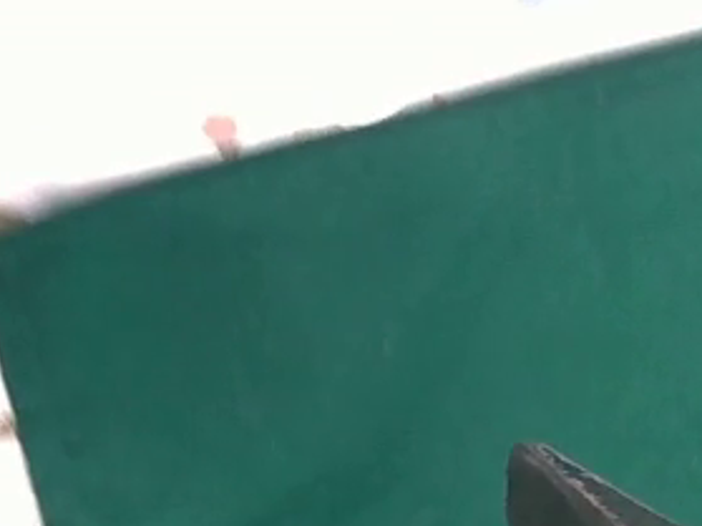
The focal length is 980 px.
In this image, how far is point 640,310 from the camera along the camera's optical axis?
0.266 m

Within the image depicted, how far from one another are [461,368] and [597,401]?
0.142 ft

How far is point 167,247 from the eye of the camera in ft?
0.724

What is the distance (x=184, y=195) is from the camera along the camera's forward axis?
21.9 centimetres

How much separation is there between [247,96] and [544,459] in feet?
0.376

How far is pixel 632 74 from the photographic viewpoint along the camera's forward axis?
245 millimetres

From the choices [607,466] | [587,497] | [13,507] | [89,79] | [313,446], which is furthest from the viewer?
[607,466]

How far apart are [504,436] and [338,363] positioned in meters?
0.054

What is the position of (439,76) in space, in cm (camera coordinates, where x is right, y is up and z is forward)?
(2.0, 4.3, 23.0)

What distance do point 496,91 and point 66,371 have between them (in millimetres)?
120

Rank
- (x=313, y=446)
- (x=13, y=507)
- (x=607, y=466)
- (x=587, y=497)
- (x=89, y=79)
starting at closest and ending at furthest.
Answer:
(x=587, y=497) → (x=89, y=79) → (x=13, y=507) → (x=313, y=446) → (x=607, y=466)

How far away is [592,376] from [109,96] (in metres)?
0.146

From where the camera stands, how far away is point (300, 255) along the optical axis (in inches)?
9.10

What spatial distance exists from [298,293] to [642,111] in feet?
0.318

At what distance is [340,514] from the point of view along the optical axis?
255 mm

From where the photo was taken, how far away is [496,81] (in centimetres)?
23.5

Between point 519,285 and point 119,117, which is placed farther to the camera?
point 519,285

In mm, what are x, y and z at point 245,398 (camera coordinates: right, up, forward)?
(-26, -33, 237)

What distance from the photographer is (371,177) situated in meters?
0.231

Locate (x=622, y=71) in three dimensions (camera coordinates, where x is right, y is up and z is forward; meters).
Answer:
(0.066, 0.046, 0.244)

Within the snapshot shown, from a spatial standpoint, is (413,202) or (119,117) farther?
(413,202)

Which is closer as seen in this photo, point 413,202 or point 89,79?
point 89,79

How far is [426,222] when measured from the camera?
0.784ft
